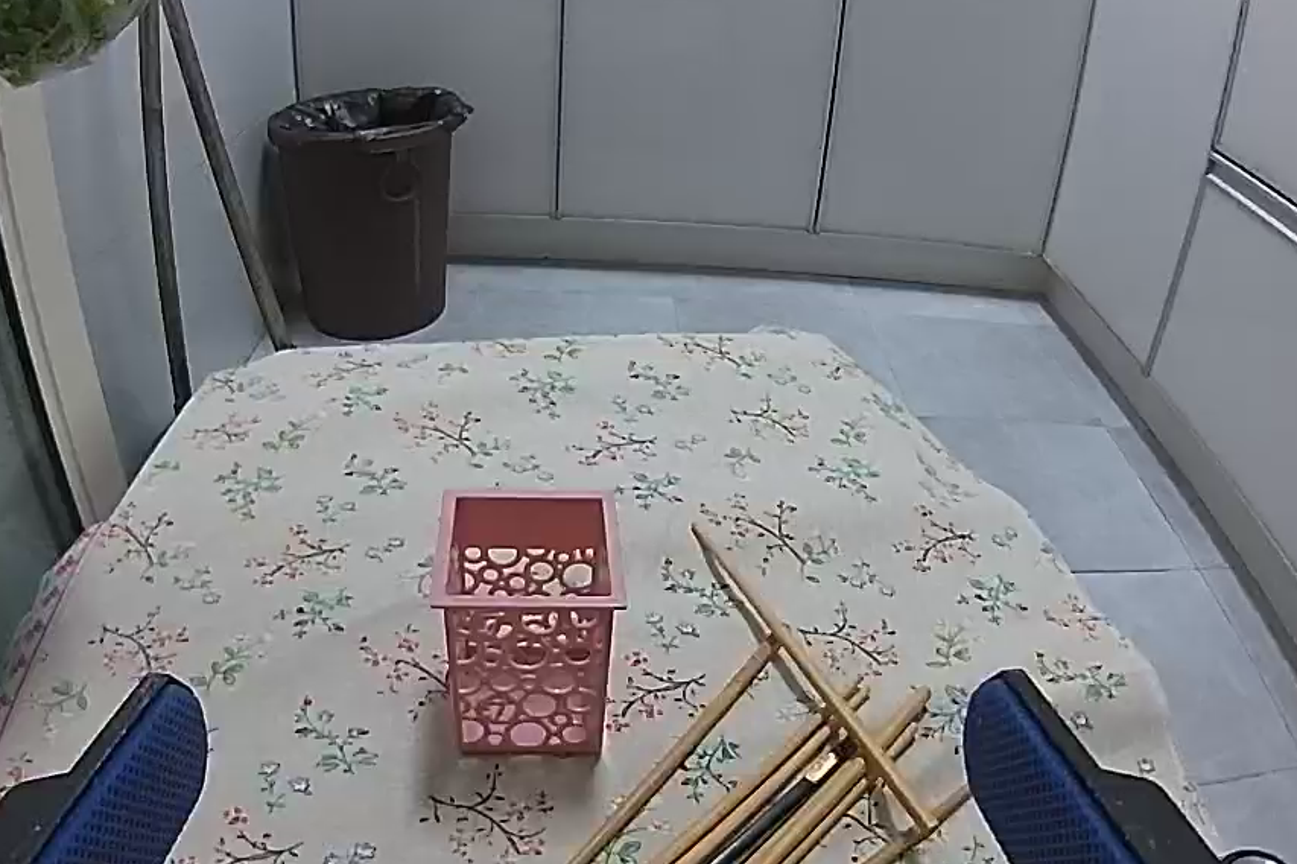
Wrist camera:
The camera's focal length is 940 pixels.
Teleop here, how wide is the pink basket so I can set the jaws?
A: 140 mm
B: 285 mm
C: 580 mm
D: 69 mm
D
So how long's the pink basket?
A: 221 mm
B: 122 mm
B
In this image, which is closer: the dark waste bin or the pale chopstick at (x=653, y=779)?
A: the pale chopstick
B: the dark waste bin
A
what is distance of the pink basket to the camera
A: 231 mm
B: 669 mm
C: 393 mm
C
